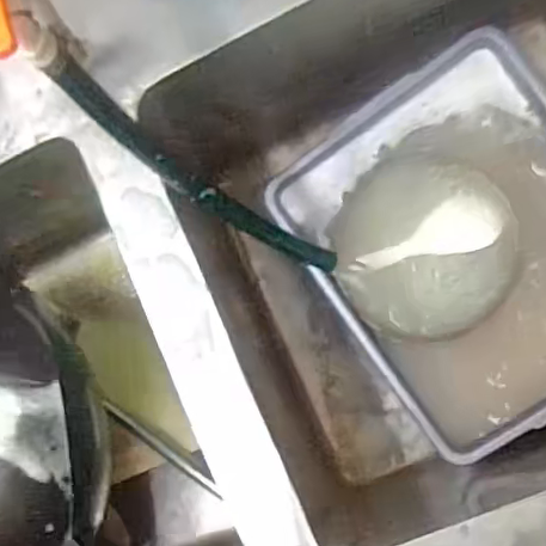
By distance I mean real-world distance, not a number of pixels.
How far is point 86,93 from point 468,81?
461mm

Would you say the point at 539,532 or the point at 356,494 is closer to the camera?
the point at 539,532

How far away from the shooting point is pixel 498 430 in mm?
718

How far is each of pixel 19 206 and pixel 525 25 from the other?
2.106 ft

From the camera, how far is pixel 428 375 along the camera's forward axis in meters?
0.75

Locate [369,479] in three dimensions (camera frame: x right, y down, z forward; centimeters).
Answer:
(12.4, 26.4, 83.4)

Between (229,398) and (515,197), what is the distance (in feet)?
1.31

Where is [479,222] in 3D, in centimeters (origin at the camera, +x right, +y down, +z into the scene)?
(22.7, -5.2, 76.7)

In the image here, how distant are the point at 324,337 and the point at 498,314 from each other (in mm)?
218

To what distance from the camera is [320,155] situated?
0.79m

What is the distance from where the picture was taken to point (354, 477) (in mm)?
836

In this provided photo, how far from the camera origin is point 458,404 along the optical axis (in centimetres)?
73.6

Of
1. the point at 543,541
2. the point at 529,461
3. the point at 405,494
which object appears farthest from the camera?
the point at 405,494

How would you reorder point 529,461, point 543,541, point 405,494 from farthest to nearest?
point 405,494, point 529,461, point 543,541

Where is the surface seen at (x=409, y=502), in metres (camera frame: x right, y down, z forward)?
(0.171, 0.288, 0.818)

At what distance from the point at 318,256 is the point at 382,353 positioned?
152 mm

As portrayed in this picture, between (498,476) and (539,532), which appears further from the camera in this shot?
(498,476)

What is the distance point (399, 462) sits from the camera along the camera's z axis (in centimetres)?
83.6

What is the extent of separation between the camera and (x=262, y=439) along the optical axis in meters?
0.58

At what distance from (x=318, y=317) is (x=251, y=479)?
0.33 m

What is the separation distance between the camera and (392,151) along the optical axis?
78.5 cm

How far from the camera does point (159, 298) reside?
598mm

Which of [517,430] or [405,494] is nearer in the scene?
[517,430]
